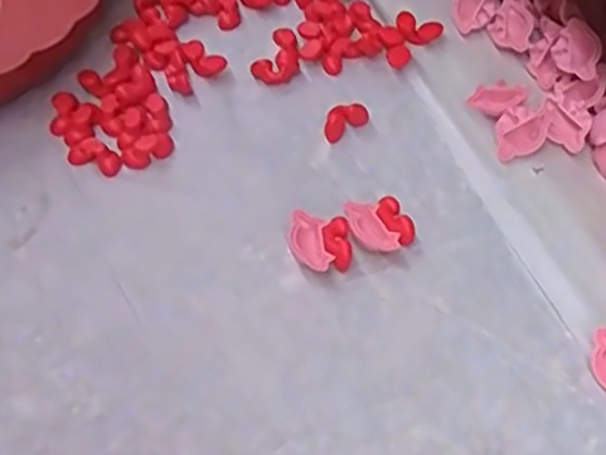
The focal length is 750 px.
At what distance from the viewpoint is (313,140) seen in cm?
46.7

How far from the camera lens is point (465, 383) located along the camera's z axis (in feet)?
1.251

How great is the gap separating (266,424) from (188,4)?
291 mm

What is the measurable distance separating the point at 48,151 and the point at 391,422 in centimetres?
25.7

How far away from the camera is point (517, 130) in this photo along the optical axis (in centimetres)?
43.3

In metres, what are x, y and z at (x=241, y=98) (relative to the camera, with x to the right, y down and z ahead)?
(-0.040, -0.083, 0.487)

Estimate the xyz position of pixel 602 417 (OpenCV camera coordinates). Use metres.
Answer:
(0.151, 0.096, 0.373)

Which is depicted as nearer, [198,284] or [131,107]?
[198,284]

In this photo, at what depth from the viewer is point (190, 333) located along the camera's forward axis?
0.398 metres

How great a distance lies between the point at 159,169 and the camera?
45.8 cm

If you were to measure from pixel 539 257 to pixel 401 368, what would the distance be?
0.105 m

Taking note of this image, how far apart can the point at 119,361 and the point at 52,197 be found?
0.111 m

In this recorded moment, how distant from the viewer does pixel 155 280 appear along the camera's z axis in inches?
16.34

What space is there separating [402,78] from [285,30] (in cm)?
8.5

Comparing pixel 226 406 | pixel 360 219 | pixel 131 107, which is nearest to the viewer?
pixel 226 406

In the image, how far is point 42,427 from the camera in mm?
379

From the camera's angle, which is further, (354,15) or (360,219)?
(354,15)

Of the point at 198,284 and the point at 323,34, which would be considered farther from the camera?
the point at 323,34

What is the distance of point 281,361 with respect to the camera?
39.3 cm

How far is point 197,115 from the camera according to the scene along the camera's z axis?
1.567ft

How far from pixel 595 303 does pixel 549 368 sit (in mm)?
48

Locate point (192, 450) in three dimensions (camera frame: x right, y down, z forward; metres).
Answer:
(-0.053, 0.107, 0.370)

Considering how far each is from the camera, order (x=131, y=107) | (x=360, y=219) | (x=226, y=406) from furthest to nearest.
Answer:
(x=131, y=107)
(x=360, y=219)
(x=226, y=406)
